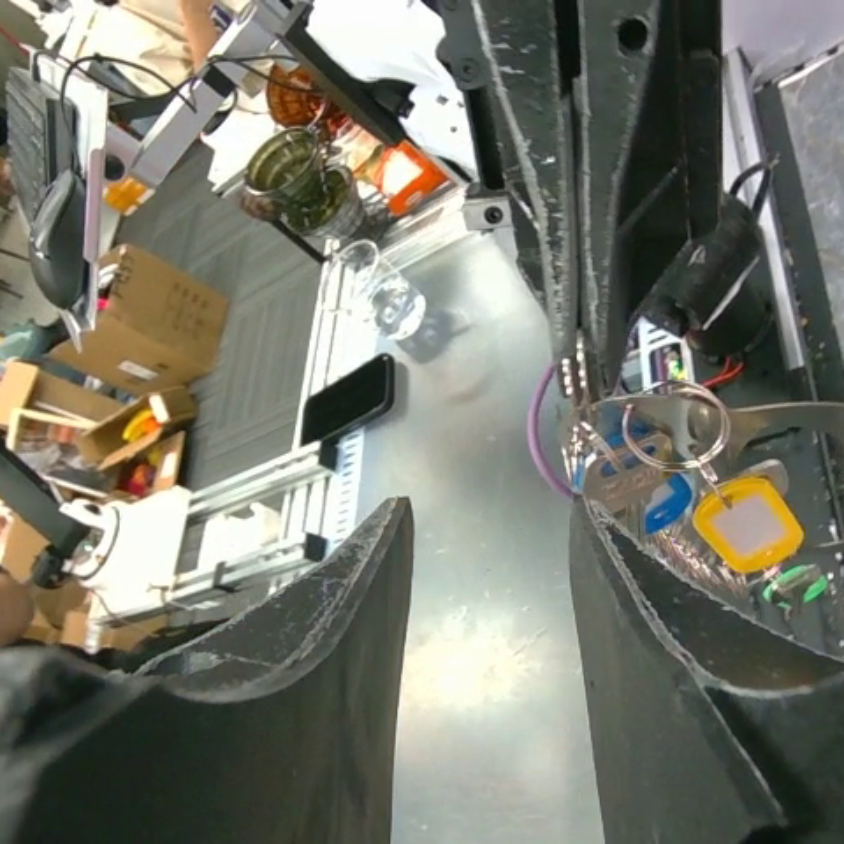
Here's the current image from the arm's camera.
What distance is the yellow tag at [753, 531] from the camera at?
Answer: 17.4 cm.
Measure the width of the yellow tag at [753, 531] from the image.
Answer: 1.9 cm.
